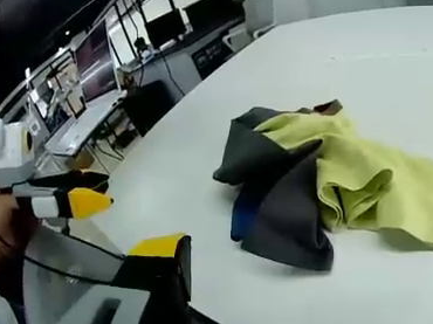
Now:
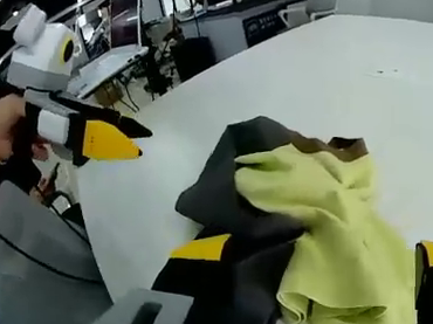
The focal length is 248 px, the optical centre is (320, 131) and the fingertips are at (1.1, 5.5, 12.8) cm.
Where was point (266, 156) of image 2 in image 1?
[275, 118]
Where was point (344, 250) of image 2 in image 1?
[350, 150]
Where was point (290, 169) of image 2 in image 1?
[296, 118]
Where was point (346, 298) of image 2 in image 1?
[363, 179]
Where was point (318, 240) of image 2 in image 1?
[331, 158]
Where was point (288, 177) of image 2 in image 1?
[297, 123]
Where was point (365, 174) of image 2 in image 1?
[345, 121]
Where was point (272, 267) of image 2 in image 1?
[307, 175]
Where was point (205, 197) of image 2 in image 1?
[239, 160]
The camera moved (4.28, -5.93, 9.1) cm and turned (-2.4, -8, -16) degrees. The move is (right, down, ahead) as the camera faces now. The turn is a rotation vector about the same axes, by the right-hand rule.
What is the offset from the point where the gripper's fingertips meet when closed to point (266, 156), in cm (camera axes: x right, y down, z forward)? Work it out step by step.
Match in image 1: (275, 118)
Lens distortion: small
With the camera's turn undone = (275, 118) rotated by (2.4, 8, 16) degrees = (316, 101)
Disparity in y = 101 − 156 = -55 px
Pixels from centre = 101 − 131 = -30 px
Depth = (focal length × move down − pixels from centre × move ahead) ÷ disparity = (248 × (-5.93) − (-30) × 9.1) ÷ (-55) = (-1470.64 − (-273)) ÷ (-55) = -1197.64 ÷ (-55) = 21.8 cm
Right of the camera = (x − centre x) × depth ÷ focal length = (266 − 320) × 21.8 ÷ 248 = -4.7 cm
Down from the camera = (y − centre y) × depth ÷ focal length = (156 − 131) × 21.8 ÷ 248 = 2.2 cm
Offset = (right, down, depth) − fingertips = (-4.7, 2.2, 21.8) − (1.1, 5.5, 12.8) = (-5.8, -3.3, 9.0) cm
Between the fingers? no
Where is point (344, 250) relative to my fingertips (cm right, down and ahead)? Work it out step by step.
Match in image 1: (350, 150)
Lens distortion: too large to triangulate
Depth ≈ 15.3 cm
Right of the camera ≈ 1.7 cm
Down from the camera ≈ 8.1 cm
Offset = (right, down, depth) − fingertips = (1.7, 8.1, 15.3) − (1.1, 5.5, 12.8) = (0.6, 2.6, 2.5) cm
Between the fingers? no
